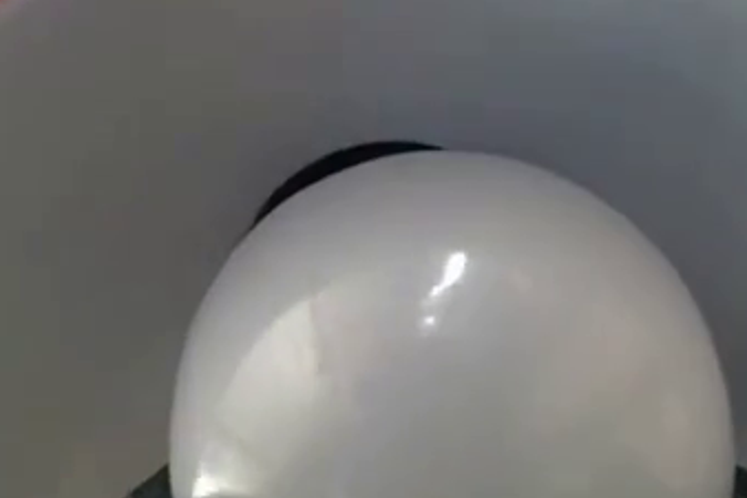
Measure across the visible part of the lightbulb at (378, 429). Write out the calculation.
True size ≈ 5.4 cm
Endpoints: (171, 429), (732, 429)
Size in pixels = 732 - 171 = 561 px
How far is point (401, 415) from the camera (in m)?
0.060
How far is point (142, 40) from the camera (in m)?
0.073
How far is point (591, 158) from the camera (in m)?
0.084
